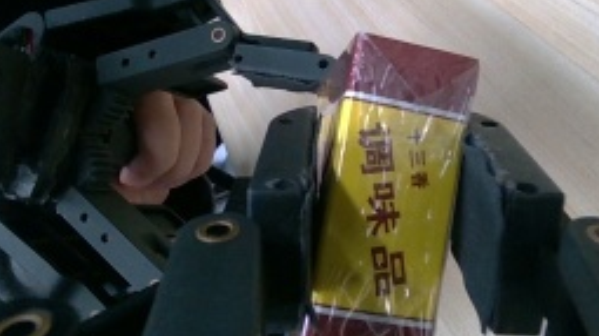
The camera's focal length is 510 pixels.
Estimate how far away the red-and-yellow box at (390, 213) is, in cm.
8.6
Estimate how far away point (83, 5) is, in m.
0.174
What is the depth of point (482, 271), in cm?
7.8
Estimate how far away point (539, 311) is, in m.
0.075
